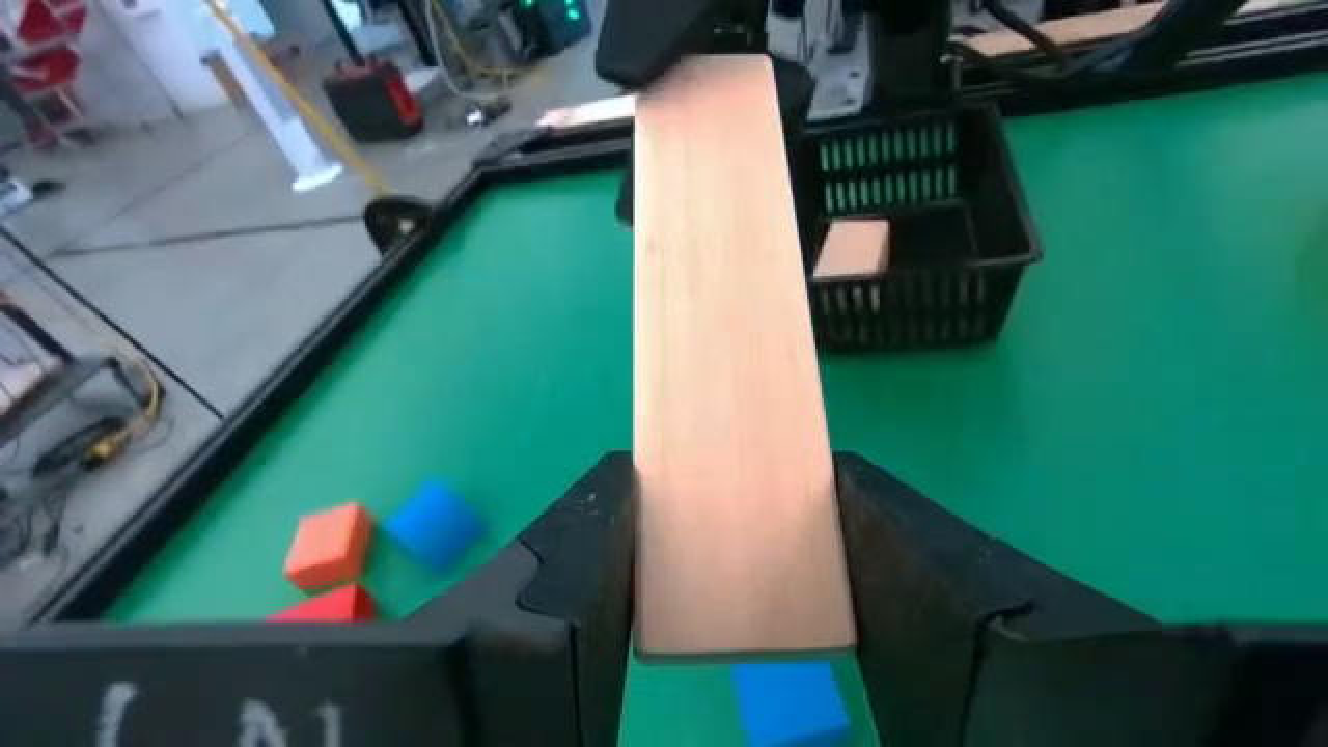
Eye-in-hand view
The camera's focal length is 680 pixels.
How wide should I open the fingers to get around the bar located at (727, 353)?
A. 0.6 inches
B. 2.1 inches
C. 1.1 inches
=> C
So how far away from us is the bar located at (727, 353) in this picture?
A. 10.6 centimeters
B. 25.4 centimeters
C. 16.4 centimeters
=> A
